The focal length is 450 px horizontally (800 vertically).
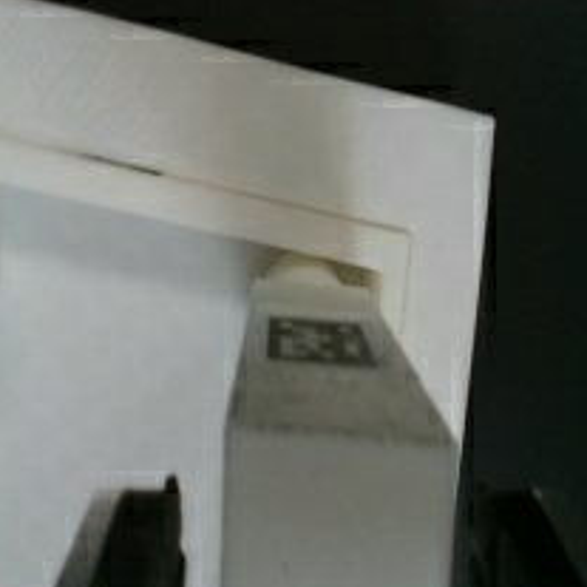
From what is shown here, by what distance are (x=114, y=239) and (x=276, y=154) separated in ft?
0.20

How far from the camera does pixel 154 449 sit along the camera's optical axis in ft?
0.51

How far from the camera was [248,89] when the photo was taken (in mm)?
120

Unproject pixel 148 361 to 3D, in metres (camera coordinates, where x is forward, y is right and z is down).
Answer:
(0.151, -0.049, 0.013)

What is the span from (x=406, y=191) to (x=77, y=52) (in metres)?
0.09

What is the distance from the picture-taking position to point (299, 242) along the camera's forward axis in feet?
0.41

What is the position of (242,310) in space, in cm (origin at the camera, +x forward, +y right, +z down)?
(15.1, -1.7, 0.3)

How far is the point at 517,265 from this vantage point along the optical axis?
156 mm

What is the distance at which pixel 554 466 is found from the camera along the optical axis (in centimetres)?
16.5

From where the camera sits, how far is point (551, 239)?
0.512ft

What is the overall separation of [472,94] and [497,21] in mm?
15

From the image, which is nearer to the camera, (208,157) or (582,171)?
(208,157)

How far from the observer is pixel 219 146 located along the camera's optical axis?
0.12m

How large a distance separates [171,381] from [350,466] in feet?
0.34

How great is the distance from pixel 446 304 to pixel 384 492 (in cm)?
7.5

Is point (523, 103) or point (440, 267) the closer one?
point (440, 267)

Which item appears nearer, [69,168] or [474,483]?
[69,168]

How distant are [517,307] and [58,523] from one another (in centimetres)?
16.5

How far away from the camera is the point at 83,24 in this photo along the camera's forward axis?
116mm

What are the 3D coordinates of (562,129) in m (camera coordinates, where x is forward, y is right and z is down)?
(0.152, 0.092, -0.032)

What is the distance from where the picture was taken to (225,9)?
14.2 centimetres
